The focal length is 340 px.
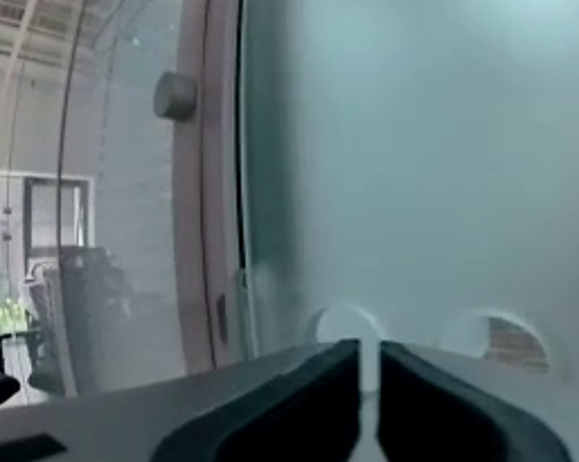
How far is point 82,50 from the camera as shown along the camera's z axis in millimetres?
494

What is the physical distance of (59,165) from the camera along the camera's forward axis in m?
0.51

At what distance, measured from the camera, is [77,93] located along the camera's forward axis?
0.49 m

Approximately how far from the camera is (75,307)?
0.49 m
